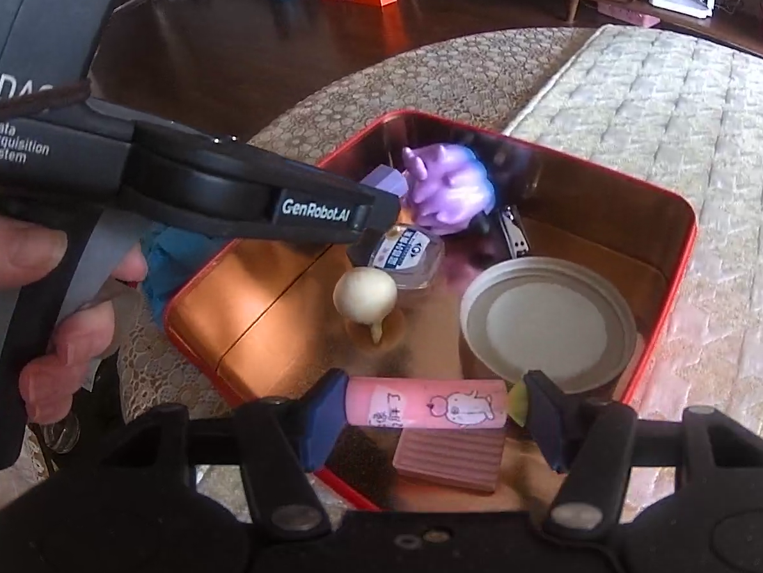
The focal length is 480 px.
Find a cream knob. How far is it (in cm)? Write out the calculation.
Location: (364, 294)
Edges: (335, 286), (391, 312)
Size in pixels = sqrt((391 - 335)^2 + (312 - 286)^2) = 62 px
Physical size ≈ 3.0 cm
Distance from the camera = focal length * physical size / size in pixels = 480 * 3.0 / 62 = 23.2 cm
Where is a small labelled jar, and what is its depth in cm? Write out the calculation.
Location: (399, 251)
Edges: (379, 240), (435, 272)
Size in pixels = sqrt((435 - 379)^2 + (272 - 240)^2) = 64 px
Physical size ≈ 3.5 cm
Distance from the camera = focal length * physical size / size in pixels = 480 * 3.5 / 64 = 26.2 cm
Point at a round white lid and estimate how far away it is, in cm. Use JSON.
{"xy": [551, 325], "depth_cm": 20.2}
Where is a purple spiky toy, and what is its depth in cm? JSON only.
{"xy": [449, 191], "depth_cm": 23.9}
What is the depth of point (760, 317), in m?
0.22
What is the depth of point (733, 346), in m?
0.21
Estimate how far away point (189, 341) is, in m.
0.20
